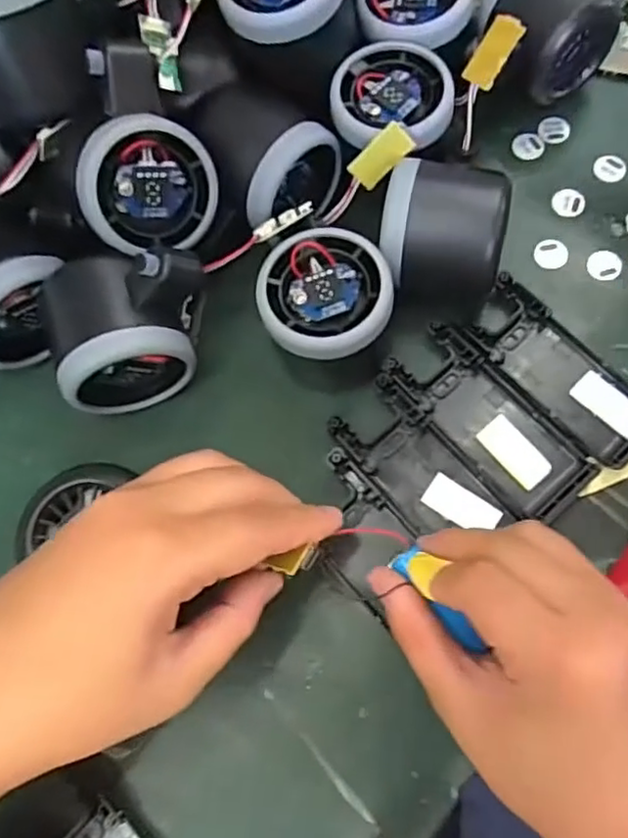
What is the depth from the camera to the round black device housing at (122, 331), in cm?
28.9
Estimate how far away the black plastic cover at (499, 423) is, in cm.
29.6
